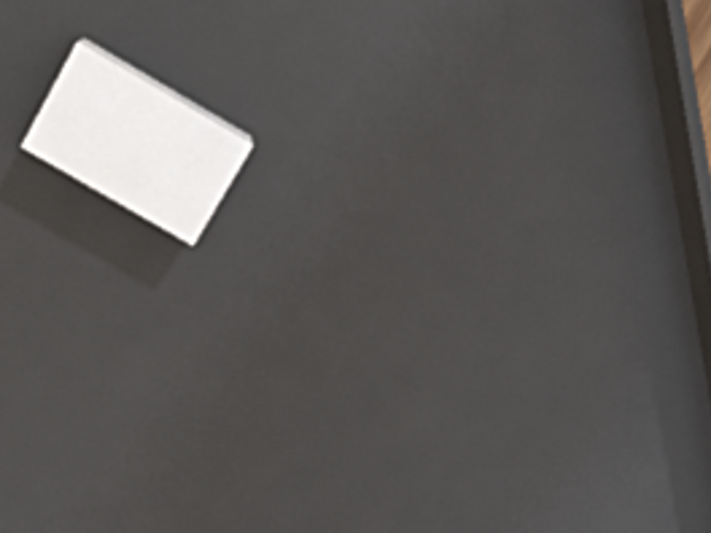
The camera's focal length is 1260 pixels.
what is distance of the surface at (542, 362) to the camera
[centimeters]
Depth: 22.0 centimeters.
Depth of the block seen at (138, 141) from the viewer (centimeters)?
It's 19.3 centimeters away.
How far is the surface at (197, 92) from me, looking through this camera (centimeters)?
The surface at (197, 92) sits about 20.4 centimeters away.
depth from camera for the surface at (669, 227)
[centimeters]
The camera is 21.7 centimeters from the surface at (669, 227).
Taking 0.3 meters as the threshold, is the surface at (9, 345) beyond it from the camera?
no
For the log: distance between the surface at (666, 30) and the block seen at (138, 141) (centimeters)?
Straight line: 8.0 centimeters.
